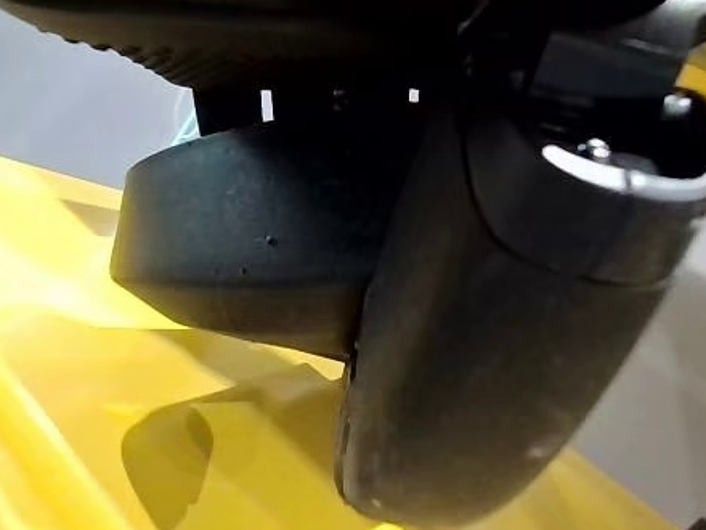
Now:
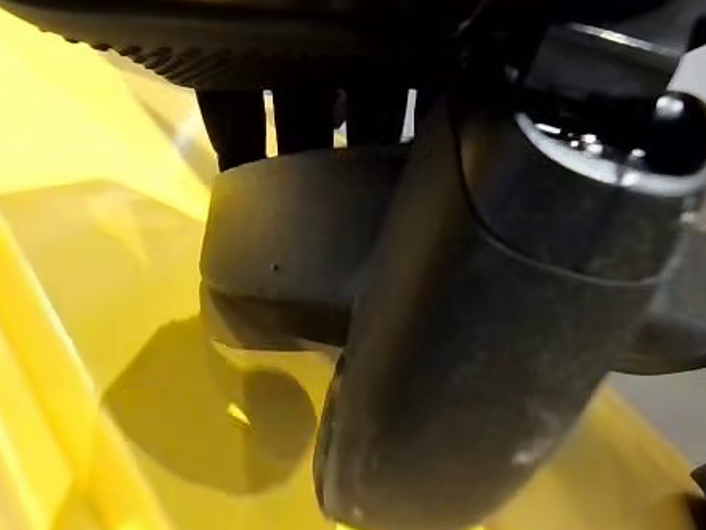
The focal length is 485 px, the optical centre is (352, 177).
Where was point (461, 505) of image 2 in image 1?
on the gripper
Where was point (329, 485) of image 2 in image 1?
on the gripper
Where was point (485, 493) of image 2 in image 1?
on the gripper
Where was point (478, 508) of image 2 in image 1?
on the gripper
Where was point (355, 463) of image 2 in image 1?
on the gripper
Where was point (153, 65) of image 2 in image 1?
on the gripper
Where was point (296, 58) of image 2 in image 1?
on the gripper
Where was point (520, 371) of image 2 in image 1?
on the gripper
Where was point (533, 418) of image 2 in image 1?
on the gripper
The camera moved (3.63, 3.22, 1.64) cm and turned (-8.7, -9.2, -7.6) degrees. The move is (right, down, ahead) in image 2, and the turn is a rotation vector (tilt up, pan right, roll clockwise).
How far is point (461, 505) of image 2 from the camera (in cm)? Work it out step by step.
Same point in image 1: it moves with the camera, so can't triangulate
Estimated depth ≈ 7.6 cm
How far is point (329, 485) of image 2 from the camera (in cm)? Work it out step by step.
Same point in image 1: it moves with the camera, so can't triangulate
Estimated depth ≈ 8.2 cm
